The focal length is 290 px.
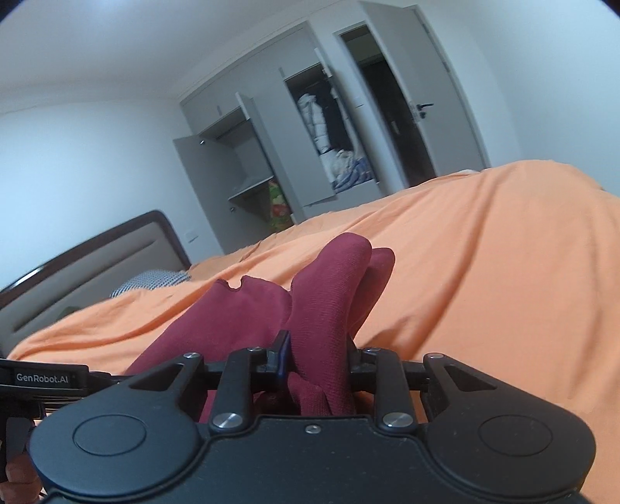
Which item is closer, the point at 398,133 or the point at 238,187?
the point at 398,133

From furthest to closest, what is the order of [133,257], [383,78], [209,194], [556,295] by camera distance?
1. [209,194]
2. [383,78]
3. [133,257]
4. [556,295]

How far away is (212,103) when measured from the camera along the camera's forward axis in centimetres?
279.5

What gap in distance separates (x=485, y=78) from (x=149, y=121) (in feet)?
11.213

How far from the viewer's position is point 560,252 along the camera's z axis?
0.226m

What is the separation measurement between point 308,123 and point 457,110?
1.523m

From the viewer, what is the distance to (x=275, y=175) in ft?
8.964

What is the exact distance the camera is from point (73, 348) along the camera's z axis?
1.667 ft

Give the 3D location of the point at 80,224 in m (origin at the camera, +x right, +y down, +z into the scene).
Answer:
(-1.826, -0.346, 1.670)

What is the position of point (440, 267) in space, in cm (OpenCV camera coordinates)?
(15.1, -0.2, 33.6)

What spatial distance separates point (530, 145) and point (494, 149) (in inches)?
18.03

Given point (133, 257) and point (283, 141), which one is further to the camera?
point (283, 141)

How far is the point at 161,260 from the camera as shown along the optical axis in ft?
6.831

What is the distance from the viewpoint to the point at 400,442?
49mm

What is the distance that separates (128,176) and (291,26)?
2.164 meters

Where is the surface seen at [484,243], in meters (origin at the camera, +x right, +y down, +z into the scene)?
(0.217, -0.034, 0.334)

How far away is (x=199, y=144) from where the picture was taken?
3.110m

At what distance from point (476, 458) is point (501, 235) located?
0.365 metres

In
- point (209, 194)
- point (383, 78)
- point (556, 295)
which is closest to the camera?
point (556, 295)

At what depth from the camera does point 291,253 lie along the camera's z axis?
2.203 ft

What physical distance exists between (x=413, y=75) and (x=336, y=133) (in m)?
1.103

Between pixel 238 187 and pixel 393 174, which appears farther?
pixel 238 187

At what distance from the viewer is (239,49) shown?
2367 mm
